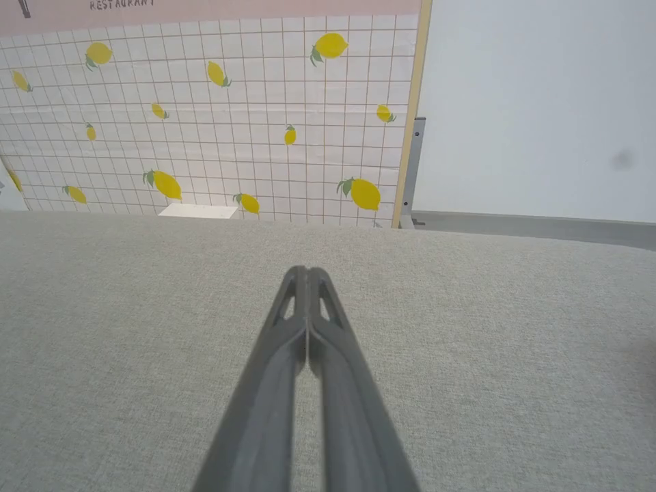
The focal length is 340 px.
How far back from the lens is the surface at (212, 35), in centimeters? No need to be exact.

77 cm

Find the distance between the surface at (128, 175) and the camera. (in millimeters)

985 mm

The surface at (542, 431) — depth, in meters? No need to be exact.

0.21 m

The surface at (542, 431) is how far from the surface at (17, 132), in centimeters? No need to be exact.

140 cm

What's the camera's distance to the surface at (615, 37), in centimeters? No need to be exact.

84 cm

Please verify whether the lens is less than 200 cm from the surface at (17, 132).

Yep

